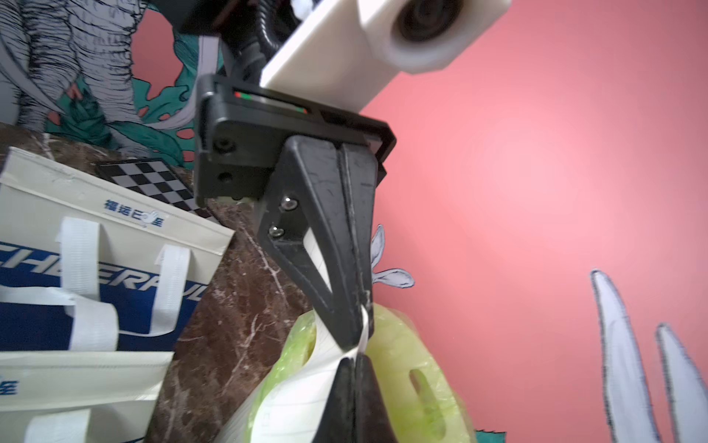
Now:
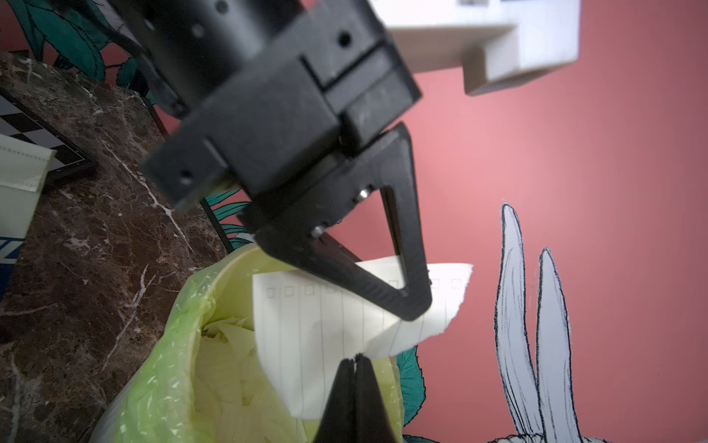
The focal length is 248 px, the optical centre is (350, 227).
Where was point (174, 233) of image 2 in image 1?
[276, 290]
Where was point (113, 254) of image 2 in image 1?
[237, 303]
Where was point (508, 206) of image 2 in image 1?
[600, 273]
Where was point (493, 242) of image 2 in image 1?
[587, 313]
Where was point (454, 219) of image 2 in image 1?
[533, 286]
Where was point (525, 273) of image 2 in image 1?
[639, 354]
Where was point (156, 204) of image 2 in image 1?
[266, 267]
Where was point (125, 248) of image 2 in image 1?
[245, 299]
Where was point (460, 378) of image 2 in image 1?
out of view
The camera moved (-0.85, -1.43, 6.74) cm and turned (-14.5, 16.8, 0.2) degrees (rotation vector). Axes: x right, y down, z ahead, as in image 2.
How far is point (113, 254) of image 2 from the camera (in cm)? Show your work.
Same point in image 1: (237, 303)
Lens distortion: small
Without the rotation = (237, 303) rotated by (14.5, -16.8, -0.2) degrees = (141, 247)
Disparity in x = 141 - 113 = 28 px
Pixels from centre = 141 - 350 = -209 px
Depth = (focal length * move right - pixels from centre * move ahead) / disparity = (248 * (-0.85) - (-209) * 6.74) / 28 = (-210.8 - (-1408.66)) / 28 = 1197.86 / 28 = 42.8 cm
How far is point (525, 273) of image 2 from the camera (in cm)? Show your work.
Same point in image 1: (639, 354)
Lens distortion: small, but non-square pixels can throw off triangulation
Estimated depth ~ 43.7 cm
